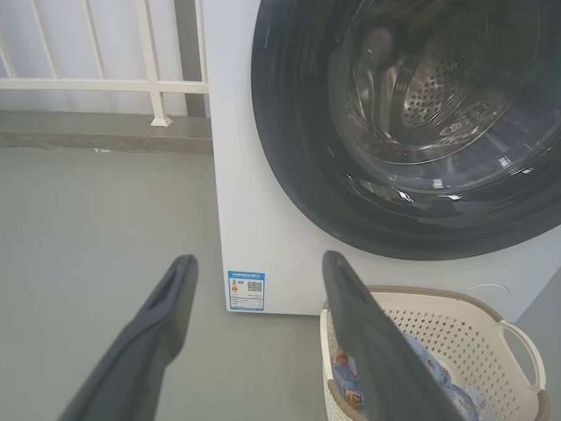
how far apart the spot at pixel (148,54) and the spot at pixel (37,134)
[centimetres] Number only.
49.1

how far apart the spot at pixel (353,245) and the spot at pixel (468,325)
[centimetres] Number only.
24.9

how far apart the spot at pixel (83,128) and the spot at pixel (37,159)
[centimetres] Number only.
18.7

